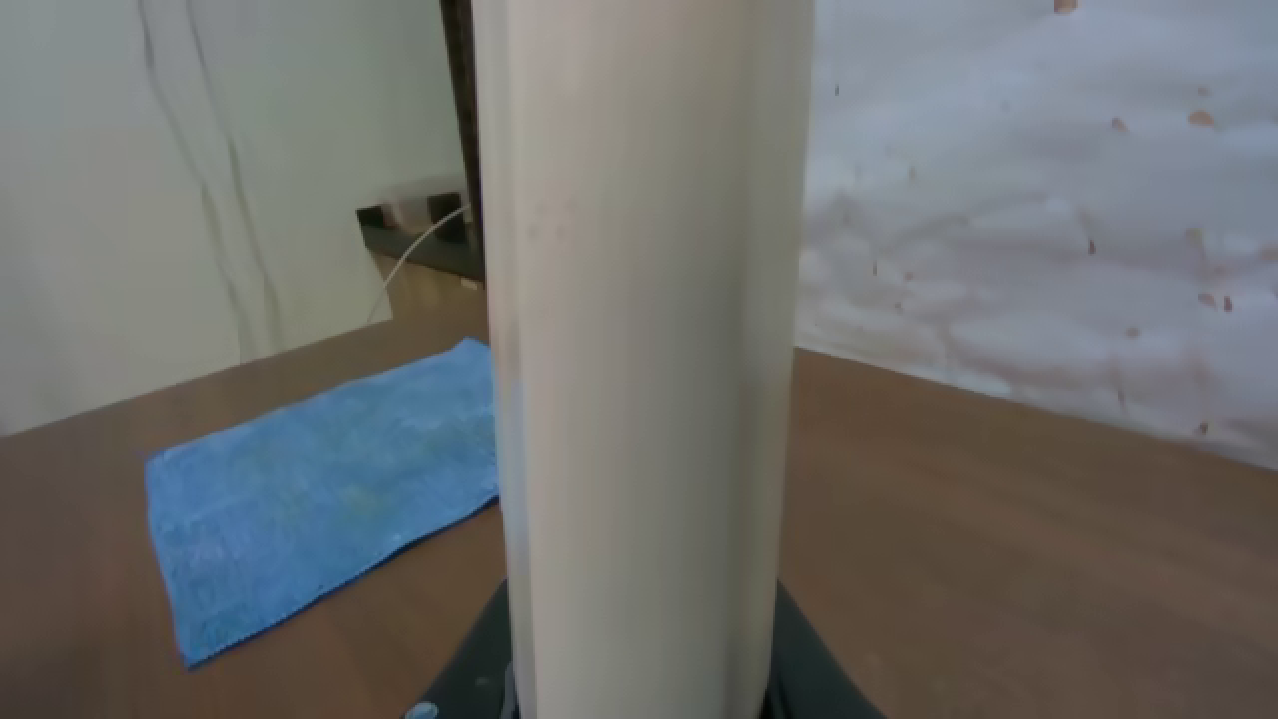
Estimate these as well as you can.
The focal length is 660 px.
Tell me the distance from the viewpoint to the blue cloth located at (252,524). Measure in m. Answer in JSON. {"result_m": 0.427}
